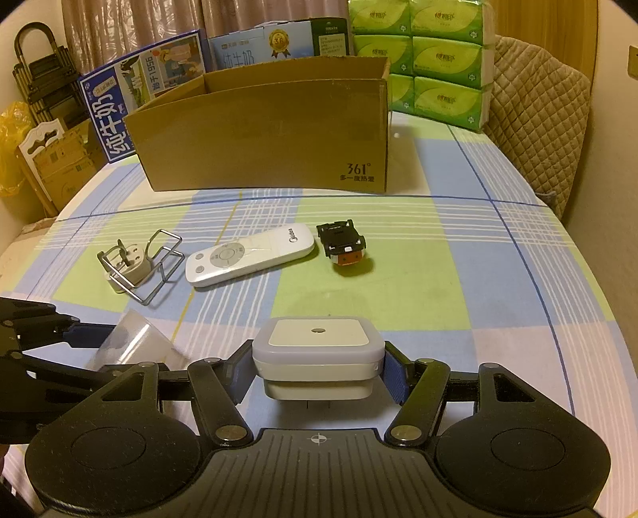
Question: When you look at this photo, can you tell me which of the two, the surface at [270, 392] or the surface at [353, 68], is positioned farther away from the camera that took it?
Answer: the surface at [353, 68]

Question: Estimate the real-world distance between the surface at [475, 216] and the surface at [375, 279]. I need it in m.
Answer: about 0.141 m

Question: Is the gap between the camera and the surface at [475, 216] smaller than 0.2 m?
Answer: nope

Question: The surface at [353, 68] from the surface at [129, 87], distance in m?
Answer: about 0.429 m

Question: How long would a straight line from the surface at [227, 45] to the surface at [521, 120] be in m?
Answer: about 0.676 m

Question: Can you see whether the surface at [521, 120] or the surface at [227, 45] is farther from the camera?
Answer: the surface at [521, 120]

